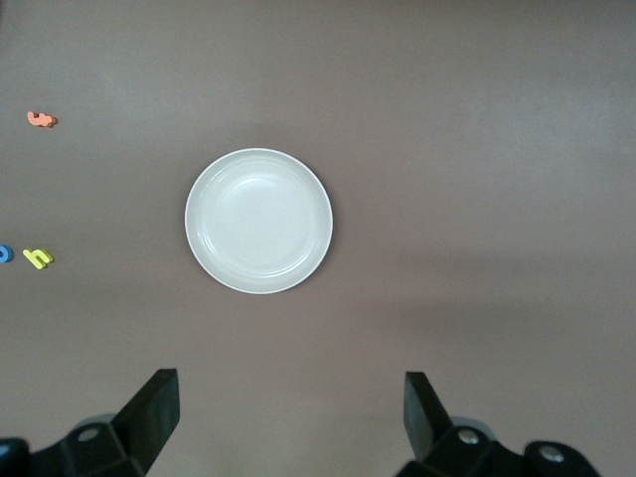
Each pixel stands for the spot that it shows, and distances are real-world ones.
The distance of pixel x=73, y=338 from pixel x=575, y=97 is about 79.9 cm.
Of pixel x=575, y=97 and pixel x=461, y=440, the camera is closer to pixel x=461, y=440.
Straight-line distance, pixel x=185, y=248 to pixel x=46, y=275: 21.0 cm.
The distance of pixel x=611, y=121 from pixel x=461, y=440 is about 59.4 cm.
